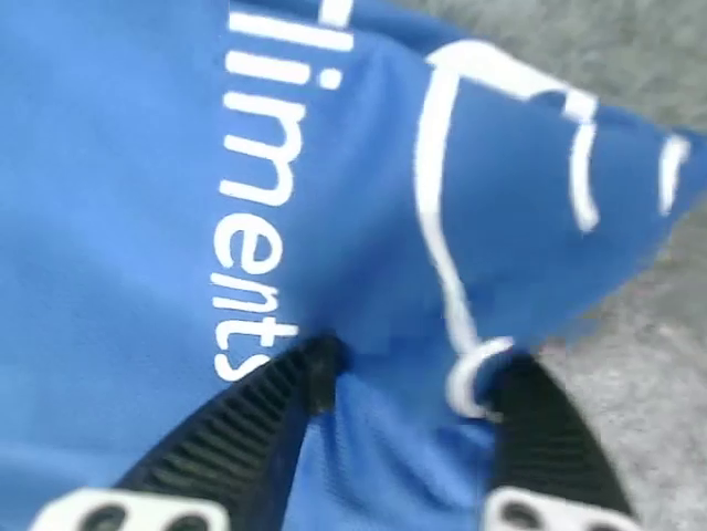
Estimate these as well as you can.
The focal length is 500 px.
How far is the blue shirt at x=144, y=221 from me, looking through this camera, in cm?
12.1cm
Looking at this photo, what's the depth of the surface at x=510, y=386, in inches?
4.2in
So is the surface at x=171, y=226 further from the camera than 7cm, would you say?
yes
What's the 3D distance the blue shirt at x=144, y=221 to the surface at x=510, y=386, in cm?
9.3cm
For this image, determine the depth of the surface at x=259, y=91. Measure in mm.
107mm
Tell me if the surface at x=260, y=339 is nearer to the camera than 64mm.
no
